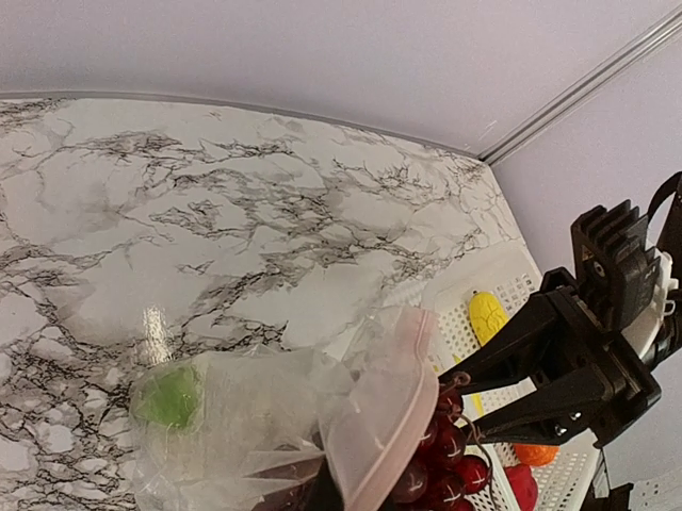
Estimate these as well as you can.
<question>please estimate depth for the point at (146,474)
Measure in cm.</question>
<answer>I'd estimate 21.0 centimetres.</answer>
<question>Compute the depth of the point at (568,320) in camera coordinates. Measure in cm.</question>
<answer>Roughly 16.5 centimetres from the viewpoint.</answer>
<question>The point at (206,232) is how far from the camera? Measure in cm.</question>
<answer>32.5 centimetres.</answer>
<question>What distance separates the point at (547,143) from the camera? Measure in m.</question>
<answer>0.692 metres or so.</answer>
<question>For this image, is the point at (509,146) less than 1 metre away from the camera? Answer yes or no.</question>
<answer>yes</answer>
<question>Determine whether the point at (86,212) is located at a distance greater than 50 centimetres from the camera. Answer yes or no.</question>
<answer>no</answer>
